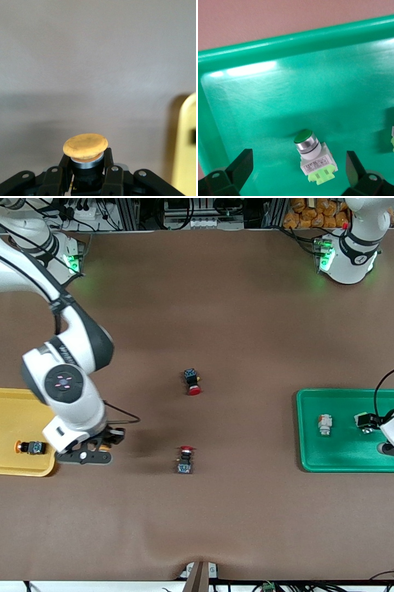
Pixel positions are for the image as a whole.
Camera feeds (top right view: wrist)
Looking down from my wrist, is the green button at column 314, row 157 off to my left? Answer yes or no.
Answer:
no
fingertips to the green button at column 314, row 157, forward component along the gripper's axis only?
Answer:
2.4 cm forward.
